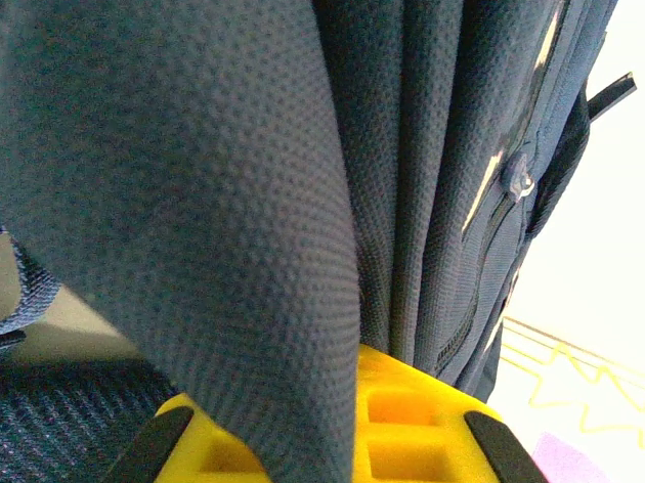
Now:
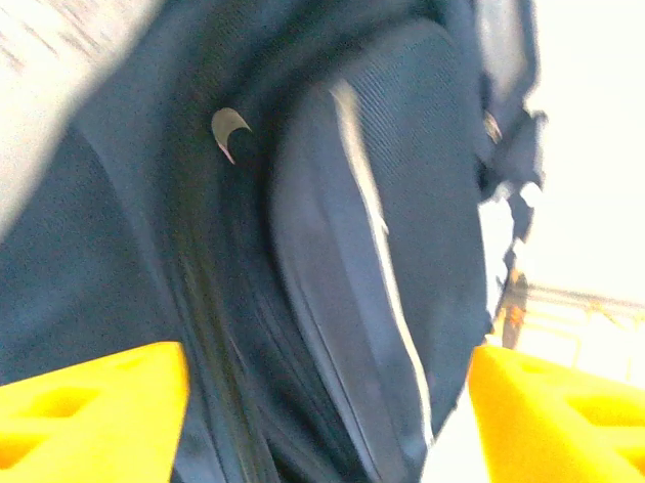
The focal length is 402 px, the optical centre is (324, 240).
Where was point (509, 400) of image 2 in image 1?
on the gripper
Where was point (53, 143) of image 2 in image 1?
out of view
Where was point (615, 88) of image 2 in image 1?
out of view
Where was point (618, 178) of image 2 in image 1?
[627, 224]
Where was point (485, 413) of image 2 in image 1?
on the gripper
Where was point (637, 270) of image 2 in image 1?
[609, 321]
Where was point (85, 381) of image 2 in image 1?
on the gripper
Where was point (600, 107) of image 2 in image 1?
[637, 144]
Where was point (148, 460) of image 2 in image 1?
on the gripper
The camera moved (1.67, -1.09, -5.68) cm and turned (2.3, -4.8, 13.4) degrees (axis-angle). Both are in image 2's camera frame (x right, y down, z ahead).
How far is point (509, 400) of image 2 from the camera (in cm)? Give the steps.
In image 1: it moves with the camera, so can't triangulate
Depth by eye ~ 7.6 cm
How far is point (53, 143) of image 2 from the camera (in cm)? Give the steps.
In image 1: out of view, so can't triangulate
Depth by eye ~ 14.0 cm
